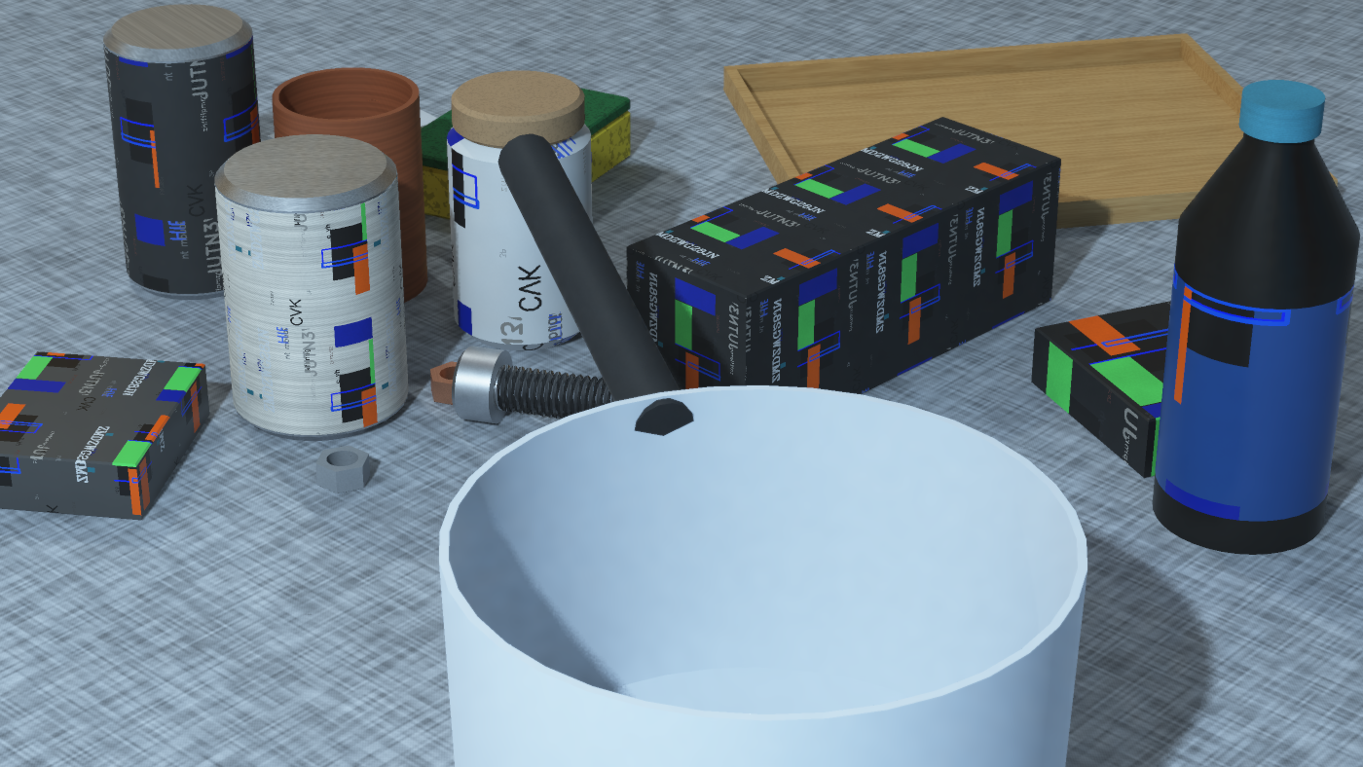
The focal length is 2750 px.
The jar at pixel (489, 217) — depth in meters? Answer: Roughly 1.181 m from the viewpoint.
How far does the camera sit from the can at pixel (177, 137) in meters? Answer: Close to 1.218 m.
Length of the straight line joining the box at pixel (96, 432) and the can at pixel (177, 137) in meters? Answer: It's about 0.178 m.
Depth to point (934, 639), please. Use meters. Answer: Point (934, 639) sits about 0.952 m away.
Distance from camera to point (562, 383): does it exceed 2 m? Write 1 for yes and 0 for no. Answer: 0
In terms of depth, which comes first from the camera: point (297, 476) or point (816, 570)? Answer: Pretty sure it's point (816, 570).
